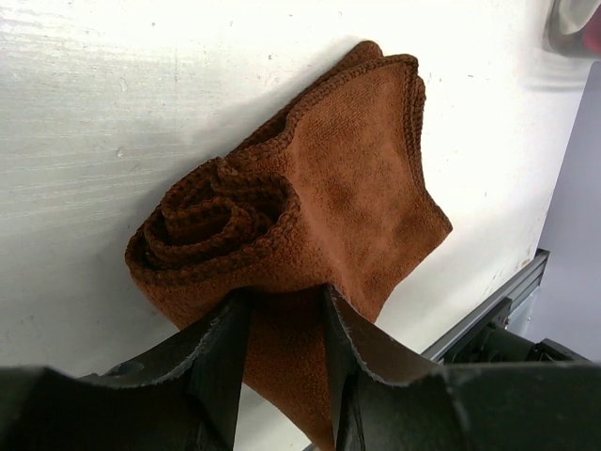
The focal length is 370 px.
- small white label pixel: Not in view
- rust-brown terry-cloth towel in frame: Yes
